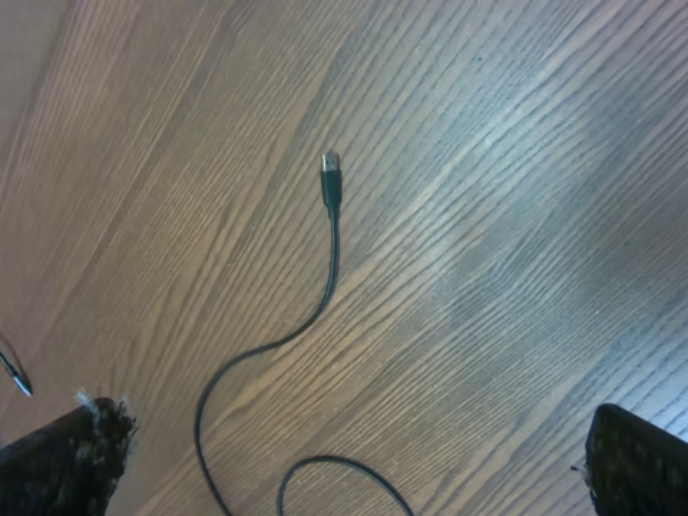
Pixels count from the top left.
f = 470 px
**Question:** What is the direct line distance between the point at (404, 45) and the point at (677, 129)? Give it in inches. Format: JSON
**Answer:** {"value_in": 7.2}

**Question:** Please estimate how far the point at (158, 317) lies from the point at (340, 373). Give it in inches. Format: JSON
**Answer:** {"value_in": 7.7}

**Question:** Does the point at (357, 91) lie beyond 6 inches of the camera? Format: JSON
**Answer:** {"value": true}

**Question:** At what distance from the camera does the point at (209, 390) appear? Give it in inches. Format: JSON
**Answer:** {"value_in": 17.6}

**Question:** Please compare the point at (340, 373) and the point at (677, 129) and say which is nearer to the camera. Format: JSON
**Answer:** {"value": "point at (677, 129)"}

